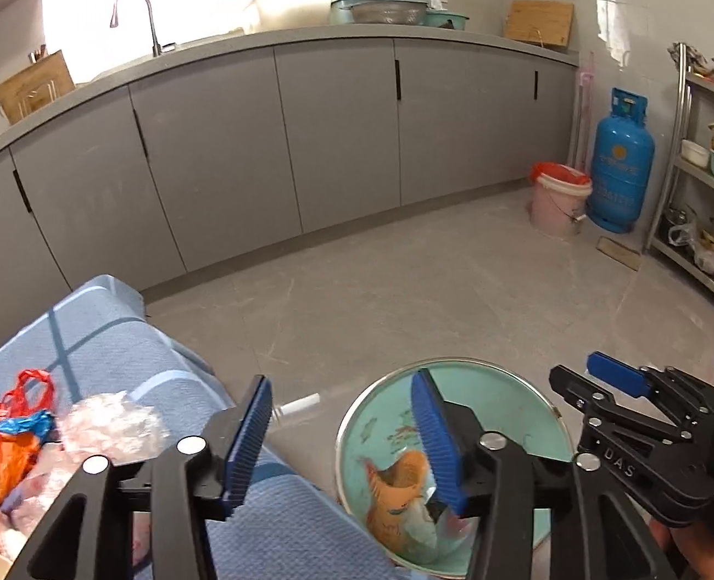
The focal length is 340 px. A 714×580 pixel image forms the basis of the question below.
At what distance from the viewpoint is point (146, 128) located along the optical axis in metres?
0.732

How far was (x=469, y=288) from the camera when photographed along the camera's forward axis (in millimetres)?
1034

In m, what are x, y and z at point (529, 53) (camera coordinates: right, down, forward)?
(0.801, -1.071, 1.111)

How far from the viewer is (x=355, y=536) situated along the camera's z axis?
0.463ft

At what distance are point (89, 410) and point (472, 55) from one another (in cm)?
145.3

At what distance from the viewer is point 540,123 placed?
4.529 feet

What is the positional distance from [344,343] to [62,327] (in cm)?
70.8

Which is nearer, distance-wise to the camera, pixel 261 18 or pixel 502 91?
pixel 261 18

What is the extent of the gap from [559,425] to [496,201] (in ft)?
4.676

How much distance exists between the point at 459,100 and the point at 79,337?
136.1 cm

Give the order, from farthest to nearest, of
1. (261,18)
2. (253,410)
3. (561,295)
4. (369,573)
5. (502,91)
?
(502,91)
(561,295)
(261,18)
(369,573)
(253,410)

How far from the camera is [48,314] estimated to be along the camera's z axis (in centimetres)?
26.8

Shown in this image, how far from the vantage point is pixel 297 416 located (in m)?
0.731

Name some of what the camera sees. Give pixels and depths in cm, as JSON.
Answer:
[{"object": "checked-cloth table", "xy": [288, 539], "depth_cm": 12.8}]

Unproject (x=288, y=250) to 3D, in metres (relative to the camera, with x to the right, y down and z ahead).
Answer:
(-0.245, -0.144, 1.199)

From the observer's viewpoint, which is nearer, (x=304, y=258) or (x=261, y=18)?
(x=261, y=18)

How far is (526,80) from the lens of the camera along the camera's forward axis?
3.952 feet

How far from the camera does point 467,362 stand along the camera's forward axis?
328mm
